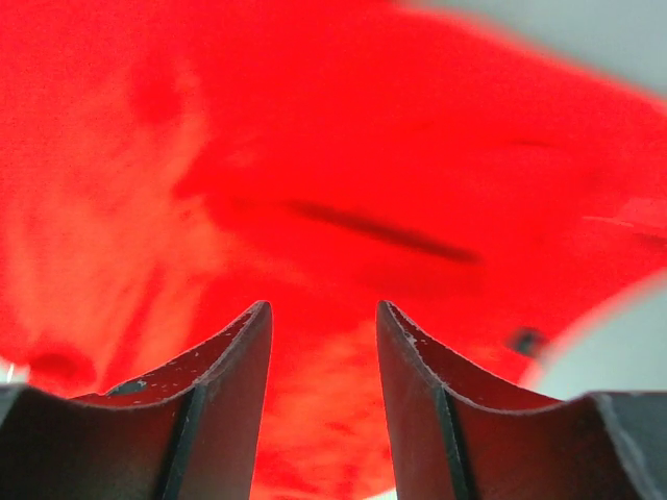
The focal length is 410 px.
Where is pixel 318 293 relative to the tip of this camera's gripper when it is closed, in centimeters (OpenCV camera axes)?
(-0.5, 0.2, 8.1)

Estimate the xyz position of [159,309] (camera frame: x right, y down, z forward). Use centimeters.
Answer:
(-10.8, 3.5, 25.3)

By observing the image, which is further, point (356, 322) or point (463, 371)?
point (356, 322)

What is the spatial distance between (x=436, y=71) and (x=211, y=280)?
16.3cm

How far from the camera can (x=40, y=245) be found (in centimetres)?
25.2

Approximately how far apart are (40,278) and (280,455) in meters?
0.197

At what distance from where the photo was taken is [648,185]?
0.592 ft

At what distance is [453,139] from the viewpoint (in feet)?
0.613

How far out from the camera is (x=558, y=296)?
205mm

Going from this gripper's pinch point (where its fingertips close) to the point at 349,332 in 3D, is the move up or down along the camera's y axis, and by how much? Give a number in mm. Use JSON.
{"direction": "down", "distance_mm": 26}

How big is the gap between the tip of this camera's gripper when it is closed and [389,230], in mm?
75

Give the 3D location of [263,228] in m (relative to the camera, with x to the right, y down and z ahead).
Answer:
(-0.038, -0.014, 0.223)

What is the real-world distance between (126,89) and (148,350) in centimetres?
16.0

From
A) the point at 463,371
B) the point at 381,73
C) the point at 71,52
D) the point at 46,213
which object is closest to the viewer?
the point at 463,371

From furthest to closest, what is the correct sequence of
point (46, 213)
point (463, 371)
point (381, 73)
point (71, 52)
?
point (46, 213) > point (71, 52) > point (381, 73) > point (463, 371)

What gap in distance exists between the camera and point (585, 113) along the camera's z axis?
0.175m

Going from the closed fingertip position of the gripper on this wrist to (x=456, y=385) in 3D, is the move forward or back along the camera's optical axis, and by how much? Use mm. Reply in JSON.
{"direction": "back", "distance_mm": 73}

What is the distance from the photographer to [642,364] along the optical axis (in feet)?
0.710

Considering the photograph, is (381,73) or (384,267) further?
(384,267)

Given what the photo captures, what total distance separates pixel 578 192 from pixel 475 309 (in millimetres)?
76

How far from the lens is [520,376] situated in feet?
0.746

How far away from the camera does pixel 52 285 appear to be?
10.28 inches

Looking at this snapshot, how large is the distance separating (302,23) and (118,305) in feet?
0.651

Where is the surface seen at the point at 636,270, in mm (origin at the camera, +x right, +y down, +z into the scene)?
(146, 8, 194)

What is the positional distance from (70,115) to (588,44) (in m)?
0.256

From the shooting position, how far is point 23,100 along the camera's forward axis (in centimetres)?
22.1

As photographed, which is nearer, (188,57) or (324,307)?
(188,57)
